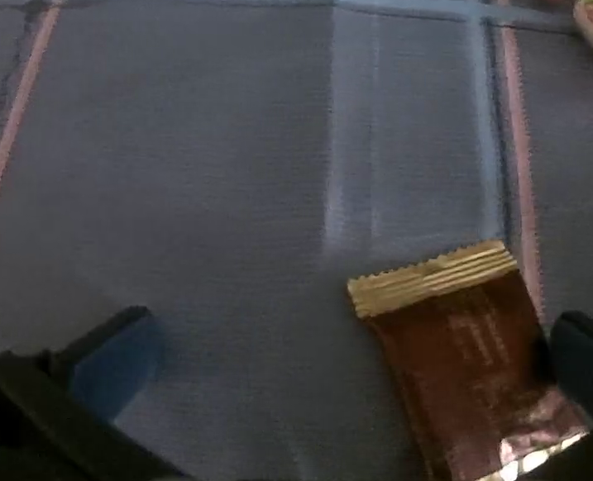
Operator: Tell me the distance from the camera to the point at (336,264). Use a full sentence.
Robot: Measured from the camera, the point at (336,264) is 17 cm away.
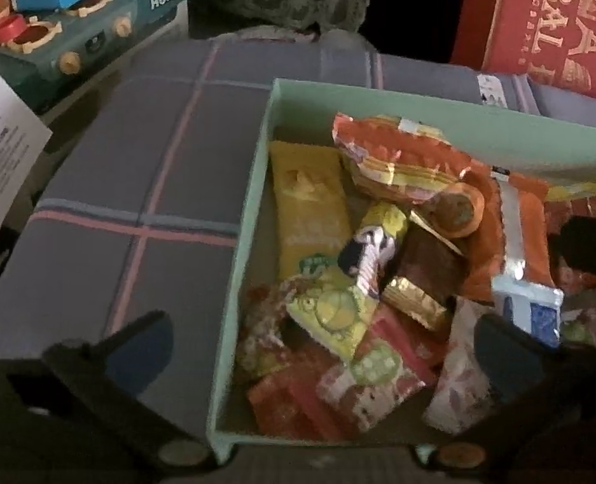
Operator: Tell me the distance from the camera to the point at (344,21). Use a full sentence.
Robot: Measured from the camera, the point at (344,21) is 82 cm away.
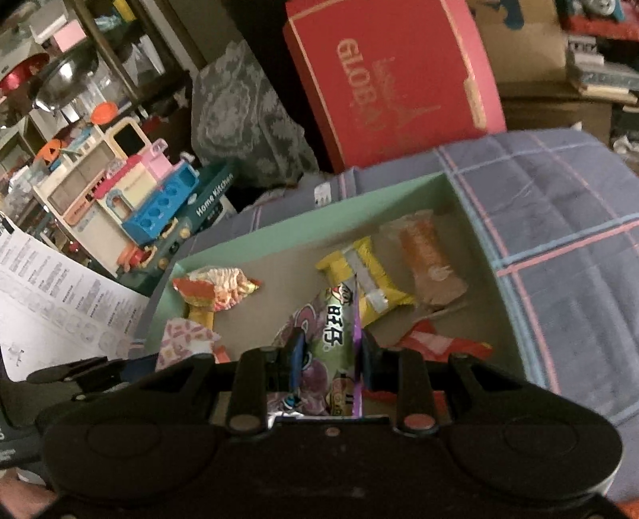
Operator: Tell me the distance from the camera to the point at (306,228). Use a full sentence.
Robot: Measured from the camera, the point at (306,228) is 34 cm away.
